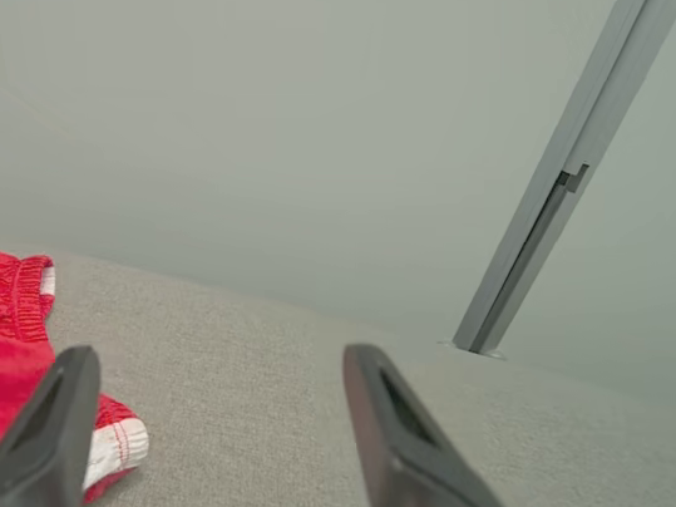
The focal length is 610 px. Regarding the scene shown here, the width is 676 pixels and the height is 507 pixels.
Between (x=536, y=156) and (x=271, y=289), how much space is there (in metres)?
0.348

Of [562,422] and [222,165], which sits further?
[222,165]

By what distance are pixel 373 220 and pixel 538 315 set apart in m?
0.266

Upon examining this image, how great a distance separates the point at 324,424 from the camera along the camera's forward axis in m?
0.352

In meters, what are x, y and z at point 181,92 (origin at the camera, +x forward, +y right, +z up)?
(0.700, -0.178, 0.183)

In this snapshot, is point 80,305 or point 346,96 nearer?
point 80,305

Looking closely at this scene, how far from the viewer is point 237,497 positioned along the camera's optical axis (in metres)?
0.277

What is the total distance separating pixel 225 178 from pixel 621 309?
0.540 metres

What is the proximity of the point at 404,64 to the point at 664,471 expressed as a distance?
474 millimetres

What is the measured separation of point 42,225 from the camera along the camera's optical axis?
2.425 feet

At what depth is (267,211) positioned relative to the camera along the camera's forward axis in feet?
2.494

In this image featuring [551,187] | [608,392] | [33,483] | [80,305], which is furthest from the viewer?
[551,187]

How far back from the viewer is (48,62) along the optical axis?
0.673 meters

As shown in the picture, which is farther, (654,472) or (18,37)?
(18,37)

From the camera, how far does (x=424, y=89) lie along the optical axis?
2.378 feet

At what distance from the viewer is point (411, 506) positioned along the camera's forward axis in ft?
0.245

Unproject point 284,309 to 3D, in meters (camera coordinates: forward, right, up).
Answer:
(0.495, -0.044, -0.045)

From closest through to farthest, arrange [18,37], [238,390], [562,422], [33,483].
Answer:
[33,483]
[238,390]
[562,422]
[18,37]

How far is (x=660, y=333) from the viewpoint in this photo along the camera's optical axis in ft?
2.872

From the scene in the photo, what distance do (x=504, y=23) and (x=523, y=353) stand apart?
421 mm

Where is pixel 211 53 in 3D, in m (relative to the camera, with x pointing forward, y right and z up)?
(0.689, -0.140, 0.220)

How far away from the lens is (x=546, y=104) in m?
0.744

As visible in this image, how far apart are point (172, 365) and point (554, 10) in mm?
570
